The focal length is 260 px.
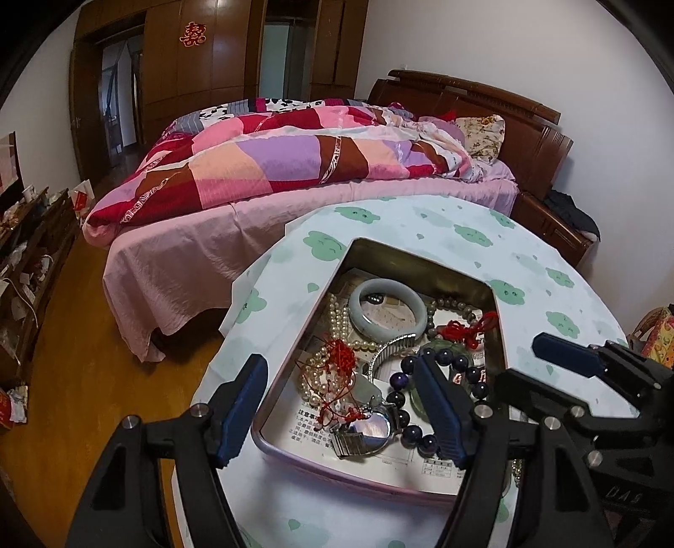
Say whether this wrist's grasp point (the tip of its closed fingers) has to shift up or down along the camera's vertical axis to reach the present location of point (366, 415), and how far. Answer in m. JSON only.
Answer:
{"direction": "down", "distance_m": 0.040}

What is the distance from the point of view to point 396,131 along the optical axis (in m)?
1.08

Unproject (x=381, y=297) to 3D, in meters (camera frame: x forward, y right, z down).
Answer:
(0.254, 0.041, 0.007)

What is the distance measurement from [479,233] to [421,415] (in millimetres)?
329

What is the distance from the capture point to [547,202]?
1.11 metres

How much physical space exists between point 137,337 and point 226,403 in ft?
2.74

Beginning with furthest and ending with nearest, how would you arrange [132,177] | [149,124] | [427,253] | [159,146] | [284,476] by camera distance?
[149,124]
[159,146]
[132,177]
[427,253]
[284,476]

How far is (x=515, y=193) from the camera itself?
3.878ft

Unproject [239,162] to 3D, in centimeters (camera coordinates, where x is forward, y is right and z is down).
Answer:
(63.6, -28.5, -36.3)

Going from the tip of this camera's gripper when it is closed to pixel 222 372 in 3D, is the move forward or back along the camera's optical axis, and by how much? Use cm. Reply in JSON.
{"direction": "forward", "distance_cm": 6.3}

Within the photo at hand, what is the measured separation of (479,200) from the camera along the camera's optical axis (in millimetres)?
1074

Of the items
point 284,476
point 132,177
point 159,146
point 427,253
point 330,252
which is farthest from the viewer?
point 159,146

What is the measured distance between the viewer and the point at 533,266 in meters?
0.34

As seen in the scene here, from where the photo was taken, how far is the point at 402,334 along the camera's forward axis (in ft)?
0.68

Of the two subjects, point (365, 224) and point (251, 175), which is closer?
point (365, 224)

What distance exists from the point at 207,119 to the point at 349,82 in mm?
2469

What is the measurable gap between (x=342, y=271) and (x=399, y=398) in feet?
0.42

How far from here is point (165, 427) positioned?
6.4 centimetres

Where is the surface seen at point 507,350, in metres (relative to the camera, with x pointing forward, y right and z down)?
(0.227, 0.177, 0.063)

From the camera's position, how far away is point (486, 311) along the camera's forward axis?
226mm

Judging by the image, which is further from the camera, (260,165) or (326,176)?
(326,176)

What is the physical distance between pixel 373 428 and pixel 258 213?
0.65 meters

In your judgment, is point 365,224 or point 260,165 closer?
point 365,224

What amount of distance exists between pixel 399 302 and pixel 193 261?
0.60m

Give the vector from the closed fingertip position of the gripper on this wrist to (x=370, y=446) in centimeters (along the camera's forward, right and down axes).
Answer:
(0.8, 1.9, 6.1)

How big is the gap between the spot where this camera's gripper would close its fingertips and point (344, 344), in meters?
0.05

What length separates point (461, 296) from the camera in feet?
0.82
